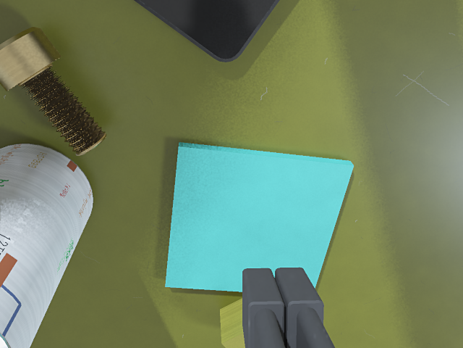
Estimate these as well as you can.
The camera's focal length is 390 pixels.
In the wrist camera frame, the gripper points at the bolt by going up.
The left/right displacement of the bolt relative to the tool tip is 10 centimeters to the left.
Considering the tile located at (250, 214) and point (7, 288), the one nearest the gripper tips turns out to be point (7, 288).
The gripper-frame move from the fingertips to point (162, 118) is 5 centimeters to the left, 5 centimeters up and 12 centimeters forward.
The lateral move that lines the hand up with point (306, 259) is 4 centimeters to the right.
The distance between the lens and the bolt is 18 centimeters.
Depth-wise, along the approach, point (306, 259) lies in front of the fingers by 14 centimeters.
